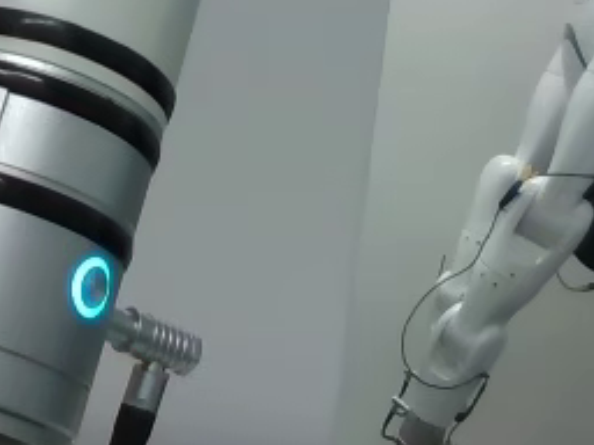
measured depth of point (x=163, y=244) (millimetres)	812
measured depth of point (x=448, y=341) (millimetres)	1962
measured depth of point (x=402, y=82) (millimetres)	2676
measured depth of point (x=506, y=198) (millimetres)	1960
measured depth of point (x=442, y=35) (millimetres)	2658
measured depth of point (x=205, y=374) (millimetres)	820
